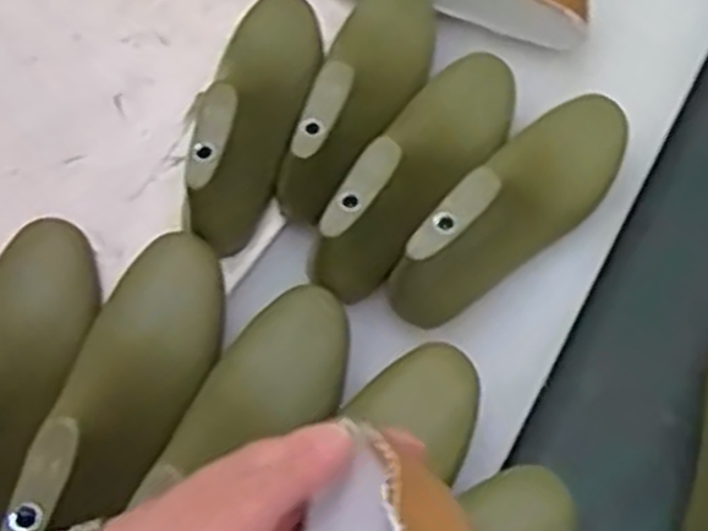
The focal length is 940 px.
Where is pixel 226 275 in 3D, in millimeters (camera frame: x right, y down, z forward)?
(-92, 7, 698)

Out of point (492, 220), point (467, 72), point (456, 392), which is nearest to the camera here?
point (456, 392)

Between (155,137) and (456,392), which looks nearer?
(456,392)

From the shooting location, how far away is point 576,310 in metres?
0.706

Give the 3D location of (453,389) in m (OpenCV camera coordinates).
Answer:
(0.066, 0.081, 0.622)

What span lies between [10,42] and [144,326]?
13.20 inches

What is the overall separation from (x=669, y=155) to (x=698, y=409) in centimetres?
23.0

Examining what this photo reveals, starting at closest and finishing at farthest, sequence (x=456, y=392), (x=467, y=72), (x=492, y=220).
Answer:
1. (x=456, y=392)
2. (x=492, y=220)
3. (x=467, y=72)

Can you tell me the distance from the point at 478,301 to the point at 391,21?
0.834ft

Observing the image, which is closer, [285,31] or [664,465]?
[664,465]

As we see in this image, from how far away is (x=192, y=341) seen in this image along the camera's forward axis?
650 millimetres

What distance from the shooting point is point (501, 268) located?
70.2 cm

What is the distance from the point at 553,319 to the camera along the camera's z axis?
69.8 cm

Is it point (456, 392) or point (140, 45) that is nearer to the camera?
point (456, 392)

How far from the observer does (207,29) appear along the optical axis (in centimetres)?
82.8

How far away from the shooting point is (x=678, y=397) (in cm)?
70.9

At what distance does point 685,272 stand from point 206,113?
0.405m

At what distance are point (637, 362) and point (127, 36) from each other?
0.511m

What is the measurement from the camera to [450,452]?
61.6 centimetres

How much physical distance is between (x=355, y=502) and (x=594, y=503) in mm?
311

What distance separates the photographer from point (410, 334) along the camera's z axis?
688 millimetres

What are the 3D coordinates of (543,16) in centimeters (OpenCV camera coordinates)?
(16.4, -21.5, 79.3)

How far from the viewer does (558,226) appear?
0.716 m
